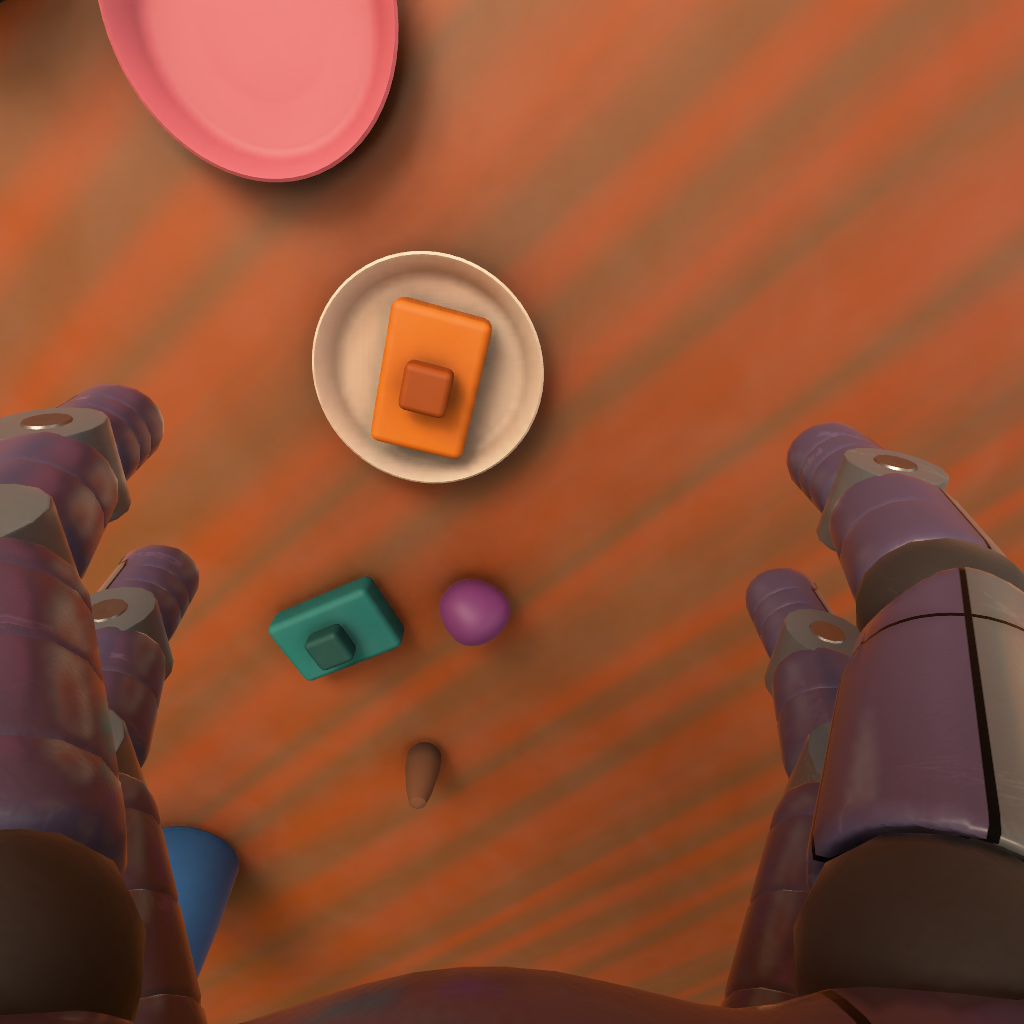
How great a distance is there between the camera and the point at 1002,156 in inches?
9.14

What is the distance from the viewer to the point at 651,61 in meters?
0.216

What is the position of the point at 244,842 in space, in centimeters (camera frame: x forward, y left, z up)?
(40.6, 19.1, -23.5)

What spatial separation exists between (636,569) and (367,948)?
40.5 centimetres

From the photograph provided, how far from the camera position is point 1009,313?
10.19 inches

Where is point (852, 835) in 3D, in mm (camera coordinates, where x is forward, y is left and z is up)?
(50, -30, -28)

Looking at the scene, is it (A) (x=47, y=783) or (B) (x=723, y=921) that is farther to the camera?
(B) (x=723, y=921)

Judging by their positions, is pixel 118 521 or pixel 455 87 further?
pixel 118 521

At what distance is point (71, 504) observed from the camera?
0.294 ft

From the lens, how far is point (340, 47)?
20.7 cm

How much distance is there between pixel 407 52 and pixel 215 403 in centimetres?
16.7

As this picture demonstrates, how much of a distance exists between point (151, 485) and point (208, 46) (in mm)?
189

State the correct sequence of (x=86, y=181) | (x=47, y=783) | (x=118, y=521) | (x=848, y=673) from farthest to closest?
(x=118, y=521), (x=86, y=181), (x=848, y=673), (x=47, y=783)

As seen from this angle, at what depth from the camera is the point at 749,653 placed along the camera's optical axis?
1.120 feet

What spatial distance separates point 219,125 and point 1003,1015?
0.288 meters

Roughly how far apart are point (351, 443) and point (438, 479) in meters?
0.043

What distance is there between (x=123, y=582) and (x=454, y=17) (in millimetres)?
223

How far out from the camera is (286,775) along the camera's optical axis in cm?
37.8

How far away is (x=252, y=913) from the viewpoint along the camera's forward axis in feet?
1.453

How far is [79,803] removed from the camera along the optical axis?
4.6 centimetres

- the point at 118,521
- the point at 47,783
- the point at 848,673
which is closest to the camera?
the point at 47,783

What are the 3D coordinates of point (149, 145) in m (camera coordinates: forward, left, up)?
(0.224, 0.143, 0.144)

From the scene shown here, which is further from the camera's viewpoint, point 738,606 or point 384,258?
point 738,606
